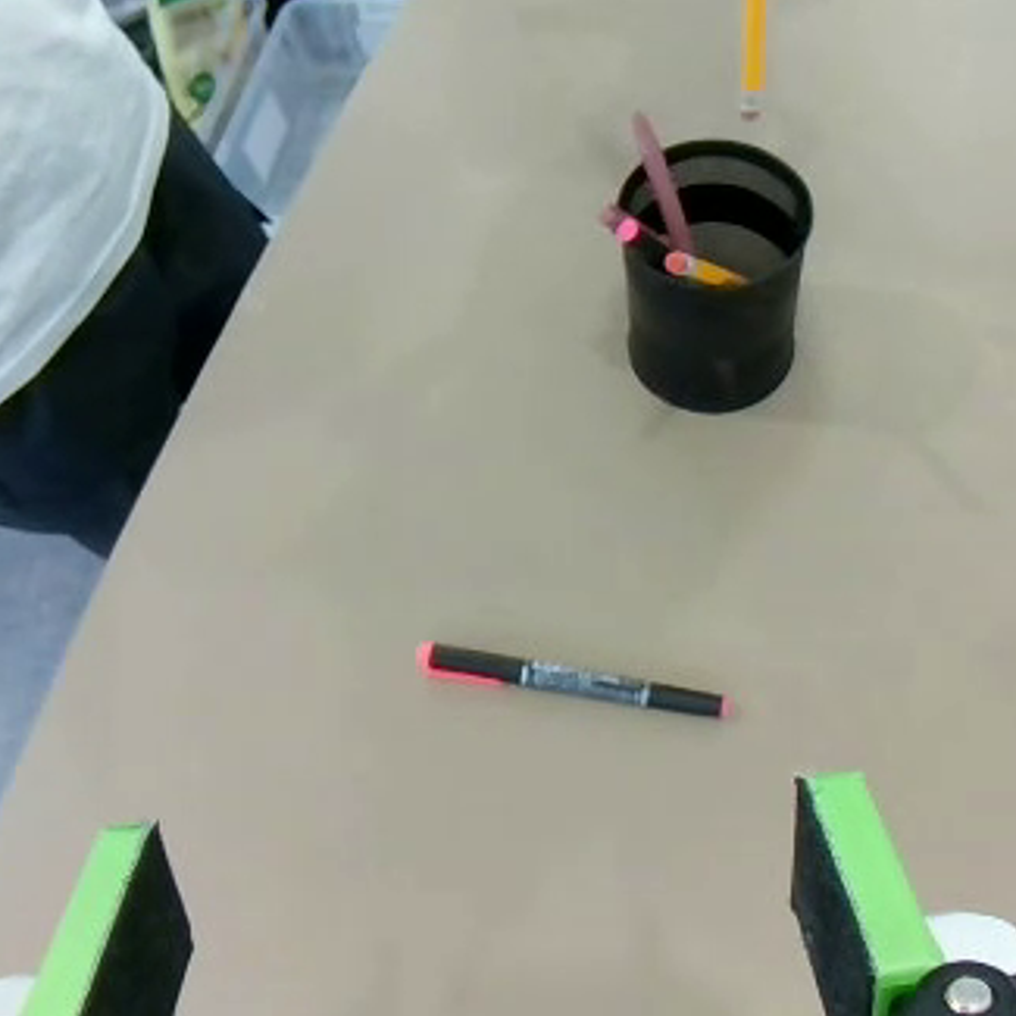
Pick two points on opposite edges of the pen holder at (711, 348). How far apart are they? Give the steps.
Actual size ≈ 12.6 cm
Edges: (695, 411), (729, 141)
Size in the image = √((729 − 695)² + (411 − 141)²) = 272 px
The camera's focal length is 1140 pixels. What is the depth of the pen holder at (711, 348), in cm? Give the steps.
Distance from the camera = focal length × actual size / size in the image = 1140 × 12.6 / 272 = 52.8 cm
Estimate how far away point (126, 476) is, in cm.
92.4
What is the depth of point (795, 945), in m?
0.420
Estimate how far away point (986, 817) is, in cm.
42.8
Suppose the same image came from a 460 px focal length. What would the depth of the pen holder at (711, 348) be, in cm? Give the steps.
Distance from the camera = focal length × actual size / size in the image = 460 × 12.6 / 272 = 21.3 cm
